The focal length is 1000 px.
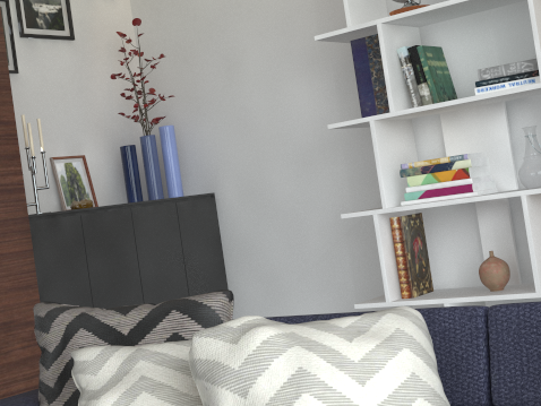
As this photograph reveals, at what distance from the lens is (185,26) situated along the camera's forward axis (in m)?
4.77

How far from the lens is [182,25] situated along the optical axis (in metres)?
4.78

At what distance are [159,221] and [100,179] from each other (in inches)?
18.3

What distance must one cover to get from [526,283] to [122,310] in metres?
2.24

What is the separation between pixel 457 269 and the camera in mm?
4016

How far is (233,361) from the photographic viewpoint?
156cm

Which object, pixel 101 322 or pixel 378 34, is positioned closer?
pixel 101 322

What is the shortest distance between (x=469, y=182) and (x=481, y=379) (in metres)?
2.11

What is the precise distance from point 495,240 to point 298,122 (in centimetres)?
105

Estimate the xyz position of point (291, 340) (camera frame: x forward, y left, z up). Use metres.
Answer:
(1.58, -0.03, -0.22)

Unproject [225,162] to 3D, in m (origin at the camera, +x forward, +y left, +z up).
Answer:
(4.69, 0.21, 0.19)

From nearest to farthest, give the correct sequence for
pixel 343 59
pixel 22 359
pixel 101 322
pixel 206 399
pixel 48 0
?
pixel 206 399, pixel 101 322, pixel 22 359, pixel 343 59, pixel 48 0

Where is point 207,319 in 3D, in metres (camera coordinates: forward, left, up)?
(1.93, 0.12, -0.22)

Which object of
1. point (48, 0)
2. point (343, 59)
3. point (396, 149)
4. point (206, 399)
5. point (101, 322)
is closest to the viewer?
point (206, 399)

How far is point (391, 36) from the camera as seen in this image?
382 cm

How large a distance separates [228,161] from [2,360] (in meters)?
1.51

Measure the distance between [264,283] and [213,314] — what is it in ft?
8.82

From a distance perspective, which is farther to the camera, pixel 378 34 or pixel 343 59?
pixel 343 59

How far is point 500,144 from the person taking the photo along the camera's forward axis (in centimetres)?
382

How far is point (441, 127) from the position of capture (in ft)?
13.0

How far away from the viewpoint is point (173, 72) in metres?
4.84

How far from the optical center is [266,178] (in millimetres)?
4558

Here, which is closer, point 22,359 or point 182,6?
point 22,359
